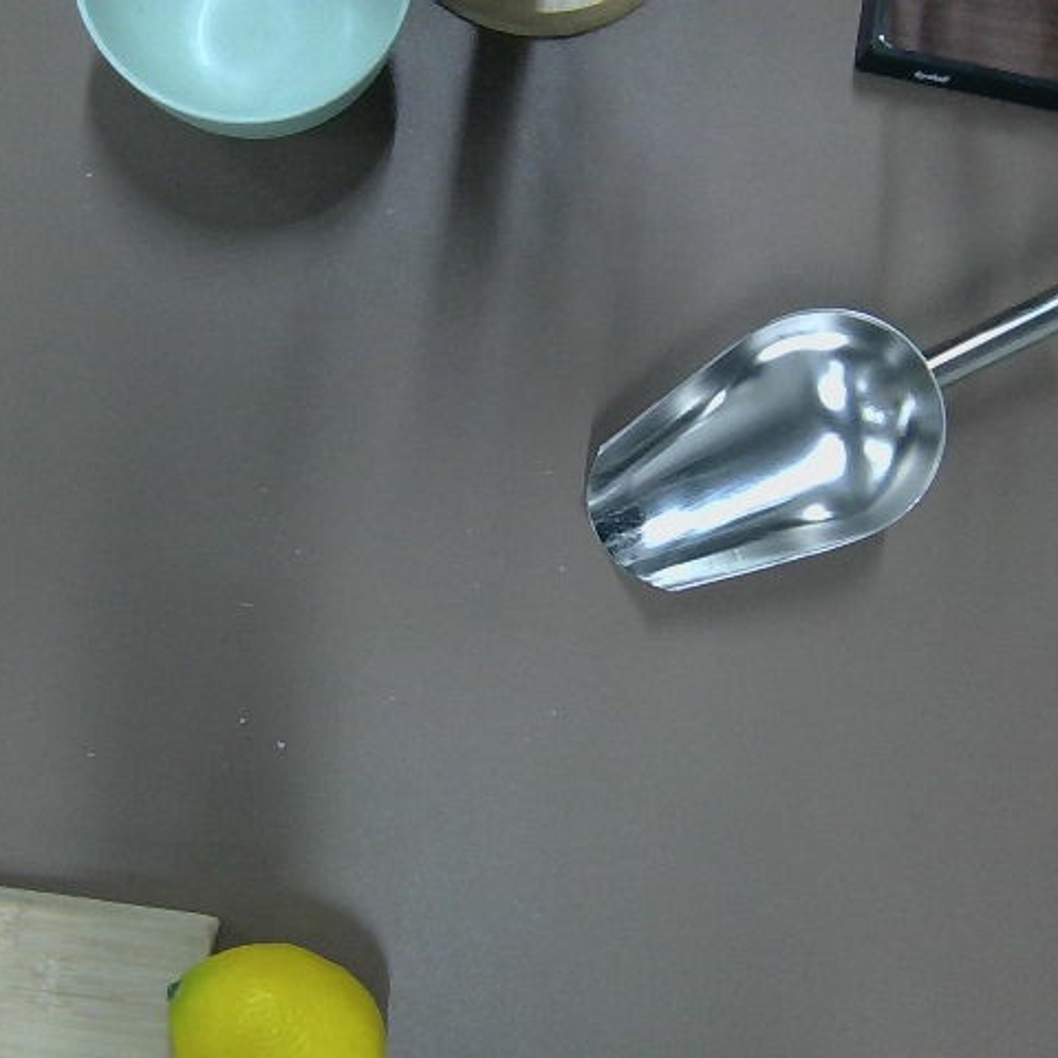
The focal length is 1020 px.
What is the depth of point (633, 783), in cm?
44.4
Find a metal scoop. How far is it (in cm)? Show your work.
Position in the image: (801, 441)
Endpoints: (834, 309), (902, 514)
Size in the image = √((902 - 834)² + (514 - 309)²) = 216 px
Physical size ≈ 8.9 cm
Distance from the camera = focal length × physical size / size in the image = 1020 × 8.9 / 216 = 42.0 cm
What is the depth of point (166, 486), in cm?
43.9
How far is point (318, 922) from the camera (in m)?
0.43
